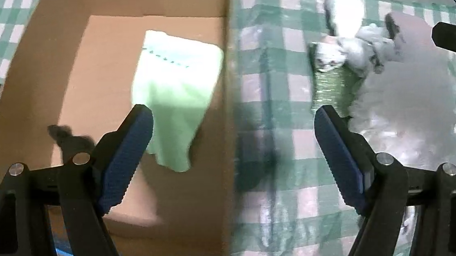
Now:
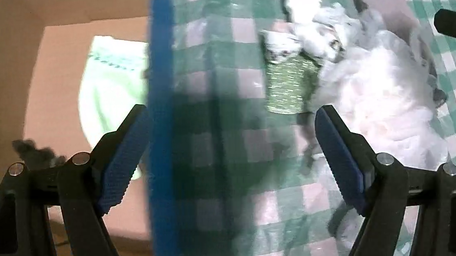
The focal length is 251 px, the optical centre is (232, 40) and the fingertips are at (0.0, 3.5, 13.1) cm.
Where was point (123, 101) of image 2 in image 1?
[178, 95]
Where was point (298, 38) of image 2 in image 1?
[344, 51]
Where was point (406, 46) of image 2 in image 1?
[429, 66]
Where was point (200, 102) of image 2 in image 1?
[253, 102]
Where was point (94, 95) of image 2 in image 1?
[150, 87]
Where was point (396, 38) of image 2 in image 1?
[422, 58]
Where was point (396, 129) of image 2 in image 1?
[416, 140]
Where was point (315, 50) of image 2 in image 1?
[358, 62]
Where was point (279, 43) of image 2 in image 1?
[328, 53]
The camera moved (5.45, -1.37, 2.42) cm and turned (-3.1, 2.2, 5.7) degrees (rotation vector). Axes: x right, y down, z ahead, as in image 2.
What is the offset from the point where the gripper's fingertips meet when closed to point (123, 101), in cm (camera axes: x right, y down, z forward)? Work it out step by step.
In image 1: (178, 95)
Lens distortion: too large to triangulate
Depth ≈ 25.5 cm
Right of the camera ≈ -12.2 cm
Down from the camera ≈ 6.9 cm
Offset = (right, down, depth) − fingertips = (-12.2, 6.9, 25.5) − (0.0, 3.5, 13.1) = (-12.2, 3.4, 12.4) cm
Is that point where the fingertips would close? no
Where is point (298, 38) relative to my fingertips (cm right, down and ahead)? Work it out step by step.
In image 1: (344, 51)
Lens distortion: too large to triangulate
Depth ≈ 26.6 cm
Right of the camera ≈ 7.2 cm
Down from the camera ≈ -0.1 cm
Offset = (right, down, depth) − fingertips = (7.2, -0.1, 26.6) − (0.0, 3.5, 13.1) = (7.2, -3.6, 13.5) cm
Is that point where the fingertips would close? no
